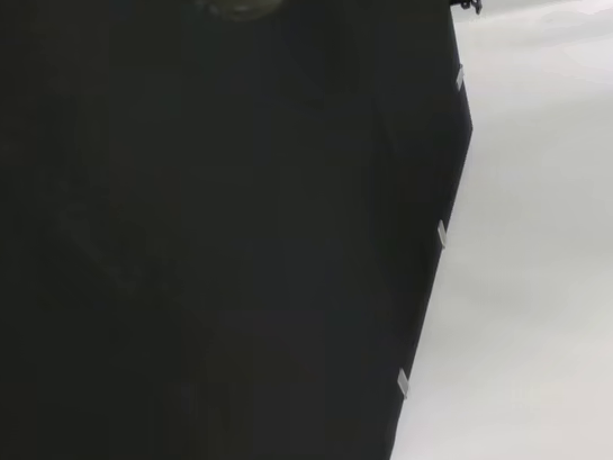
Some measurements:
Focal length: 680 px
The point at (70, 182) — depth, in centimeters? 37.3 centimeters
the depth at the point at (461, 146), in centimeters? 110.6 centimeters
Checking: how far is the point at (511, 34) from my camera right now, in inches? 50.5 inches
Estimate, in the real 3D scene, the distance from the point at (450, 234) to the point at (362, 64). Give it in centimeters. 37.2 centimeters
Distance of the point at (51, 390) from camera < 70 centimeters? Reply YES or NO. YES
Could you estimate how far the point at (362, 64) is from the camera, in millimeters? 728 millimeters
